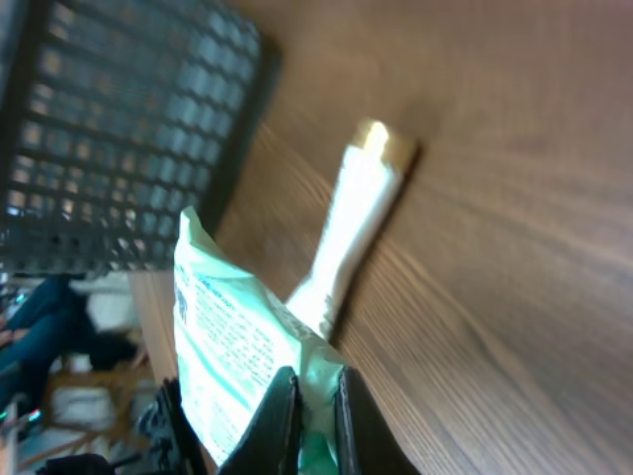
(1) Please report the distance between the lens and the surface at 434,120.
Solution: approximately 0.345 metres
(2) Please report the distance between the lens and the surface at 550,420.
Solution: approximately 0.245 metres
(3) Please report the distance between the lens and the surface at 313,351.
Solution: approximately 0.097 metres
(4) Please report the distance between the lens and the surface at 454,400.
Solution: approximately 0.290 metres
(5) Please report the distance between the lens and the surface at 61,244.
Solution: approximately 0.476 metres
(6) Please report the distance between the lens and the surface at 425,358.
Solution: approximately 0.312 metres
